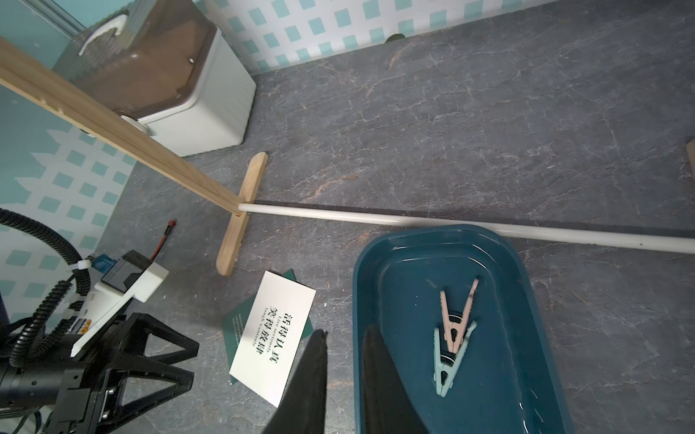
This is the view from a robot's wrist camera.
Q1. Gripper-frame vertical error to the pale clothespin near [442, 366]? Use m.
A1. down by 0.168 meters

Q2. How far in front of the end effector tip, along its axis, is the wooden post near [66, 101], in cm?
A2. 17.5 centimeters

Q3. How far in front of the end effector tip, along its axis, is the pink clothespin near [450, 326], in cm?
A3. 12.6 centimeters

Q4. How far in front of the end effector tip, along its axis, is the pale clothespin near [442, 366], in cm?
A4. 10.2 centimeters

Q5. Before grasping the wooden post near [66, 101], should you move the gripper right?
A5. no

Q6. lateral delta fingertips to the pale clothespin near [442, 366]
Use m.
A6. right by 0.102 meters

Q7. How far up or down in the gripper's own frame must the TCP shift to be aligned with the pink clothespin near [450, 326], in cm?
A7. down by 14.0 centimeters

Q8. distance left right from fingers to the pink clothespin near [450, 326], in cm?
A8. right by 11.4 centimeters

